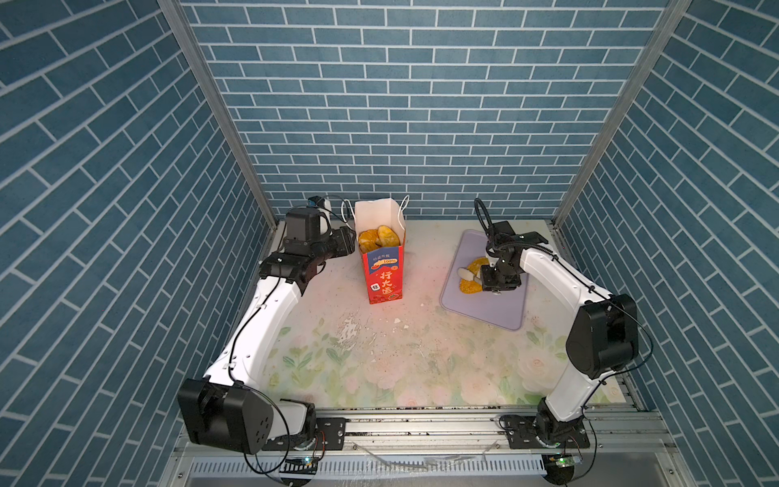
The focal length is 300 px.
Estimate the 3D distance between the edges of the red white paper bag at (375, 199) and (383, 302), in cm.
33.1
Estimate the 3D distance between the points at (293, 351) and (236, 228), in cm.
46.1
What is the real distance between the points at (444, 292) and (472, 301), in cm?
10.0
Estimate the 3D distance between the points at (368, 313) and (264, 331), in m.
0.543
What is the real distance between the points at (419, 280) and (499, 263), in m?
0.372
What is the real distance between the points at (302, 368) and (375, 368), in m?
0.211
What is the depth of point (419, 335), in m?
0.928
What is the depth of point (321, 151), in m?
1.037
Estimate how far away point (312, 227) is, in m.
0.589
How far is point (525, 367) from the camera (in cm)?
86.7
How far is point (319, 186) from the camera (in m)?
1.153
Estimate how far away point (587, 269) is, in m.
1.096
